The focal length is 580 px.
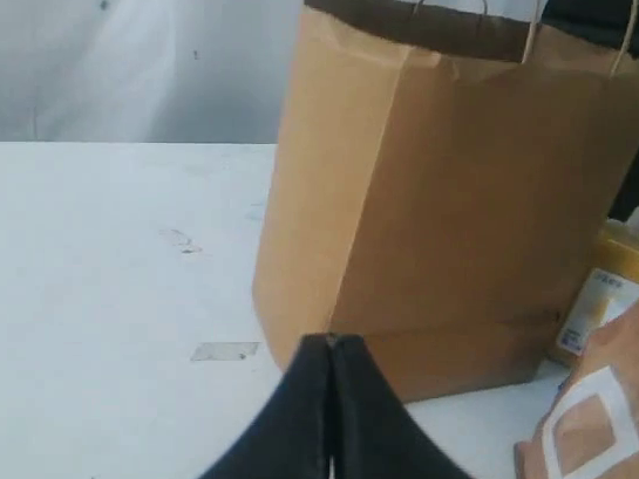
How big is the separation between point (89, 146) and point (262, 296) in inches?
14.36

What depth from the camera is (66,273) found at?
0.482 meters

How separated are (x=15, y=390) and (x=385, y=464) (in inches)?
14.35

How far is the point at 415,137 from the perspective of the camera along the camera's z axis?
0.302m

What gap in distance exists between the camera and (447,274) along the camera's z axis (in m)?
0.375

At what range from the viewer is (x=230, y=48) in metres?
0.789

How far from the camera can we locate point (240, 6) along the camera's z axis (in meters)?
0.763

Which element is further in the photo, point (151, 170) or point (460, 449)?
point (151, 170)

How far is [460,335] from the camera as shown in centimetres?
42.0

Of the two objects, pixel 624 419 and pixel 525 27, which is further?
pixel 525 27

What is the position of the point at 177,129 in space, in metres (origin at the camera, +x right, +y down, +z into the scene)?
(-0.202, -0.157, 0.821)

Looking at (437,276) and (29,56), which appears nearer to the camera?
(437,276)

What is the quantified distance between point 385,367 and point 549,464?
0.116 metres

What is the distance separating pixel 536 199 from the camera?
14.36 inches

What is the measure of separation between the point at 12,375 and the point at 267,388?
167 mm

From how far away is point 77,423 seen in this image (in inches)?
14.19

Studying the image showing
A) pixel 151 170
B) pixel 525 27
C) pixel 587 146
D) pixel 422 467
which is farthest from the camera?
pixel 151 170

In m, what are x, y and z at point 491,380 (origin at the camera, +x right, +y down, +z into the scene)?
(0.138, 0.113, 0.468)

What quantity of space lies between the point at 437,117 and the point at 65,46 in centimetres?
59.2

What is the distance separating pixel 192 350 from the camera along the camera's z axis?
436 millimetres

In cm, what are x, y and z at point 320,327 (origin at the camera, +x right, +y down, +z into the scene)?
(0.1, 5.6, 36.7)

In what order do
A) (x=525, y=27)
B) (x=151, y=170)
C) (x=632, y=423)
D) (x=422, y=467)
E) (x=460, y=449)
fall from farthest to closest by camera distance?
(x=151, y=170), (x=525, y=27), (x=460, y=449), (x=632, y=423), (x=422, y=467)

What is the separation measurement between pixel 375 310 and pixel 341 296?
31 mm
